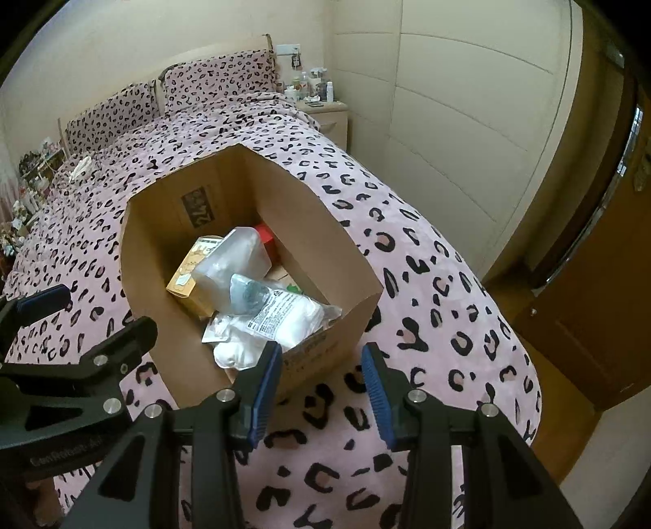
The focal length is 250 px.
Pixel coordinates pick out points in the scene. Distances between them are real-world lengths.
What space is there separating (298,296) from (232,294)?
0.209ft

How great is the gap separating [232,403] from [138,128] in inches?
64.05

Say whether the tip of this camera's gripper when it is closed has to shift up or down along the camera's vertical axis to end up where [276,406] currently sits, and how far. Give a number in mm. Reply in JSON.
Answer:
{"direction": "down", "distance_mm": 104}

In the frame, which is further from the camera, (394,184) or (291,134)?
(394,184)

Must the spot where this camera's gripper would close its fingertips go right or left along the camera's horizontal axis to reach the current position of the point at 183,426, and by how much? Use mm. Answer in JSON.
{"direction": "left", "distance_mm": 47}

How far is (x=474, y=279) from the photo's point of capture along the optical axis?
0.371m

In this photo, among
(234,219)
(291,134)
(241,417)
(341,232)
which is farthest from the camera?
(291,134)

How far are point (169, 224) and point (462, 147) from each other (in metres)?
0.975

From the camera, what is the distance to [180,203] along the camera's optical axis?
0.248 m

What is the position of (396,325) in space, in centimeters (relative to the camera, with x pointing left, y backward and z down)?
(-9.9, -30.8, 5.7)

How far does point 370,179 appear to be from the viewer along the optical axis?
20.19 inches

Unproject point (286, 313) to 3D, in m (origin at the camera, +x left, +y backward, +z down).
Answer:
(0.031, -0.225, 0.030)

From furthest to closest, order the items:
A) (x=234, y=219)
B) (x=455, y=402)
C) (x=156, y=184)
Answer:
(x=234, y=219)
(x=455, y=402)
(x=156, y=184)

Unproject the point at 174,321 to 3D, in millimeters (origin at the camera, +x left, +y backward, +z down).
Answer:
(140, -209, 39)

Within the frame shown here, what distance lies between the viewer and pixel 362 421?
241mm

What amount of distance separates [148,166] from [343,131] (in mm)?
1298

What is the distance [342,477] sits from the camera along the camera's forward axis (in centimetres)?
20.3

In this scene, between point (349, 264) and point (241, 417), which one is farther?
point (349, 264)

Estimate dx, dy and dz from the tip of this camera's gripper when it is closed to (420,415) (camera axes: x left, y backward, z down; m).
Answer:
(-0.032, 0.061, 0.008)

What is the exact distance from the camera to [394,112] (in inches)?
40.30

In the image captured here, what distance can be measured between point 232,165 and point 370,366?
0.862 feet

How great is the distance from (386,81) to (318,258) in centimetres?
128.2

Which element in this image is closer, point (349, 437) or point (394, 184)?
point (349, 437)

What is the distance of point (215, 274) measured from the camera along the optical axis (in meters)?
0.225

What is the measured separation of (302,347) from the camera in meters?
0.152

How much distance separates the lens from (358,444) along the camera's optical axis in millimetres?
225

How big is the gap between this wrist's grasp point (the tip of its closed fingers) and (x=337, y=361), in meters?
0.142
